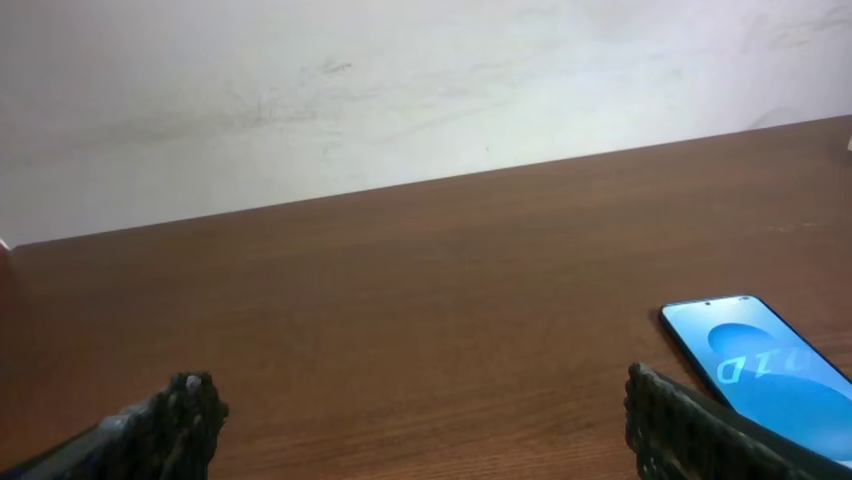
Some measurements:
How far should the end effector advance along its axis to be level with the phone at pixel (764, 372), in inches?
5.4 in along the approach axis.

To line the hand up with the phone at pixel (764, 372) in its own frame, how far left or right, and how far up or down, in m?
The gripper should go 0.216 m to the right and 0.123 m down.

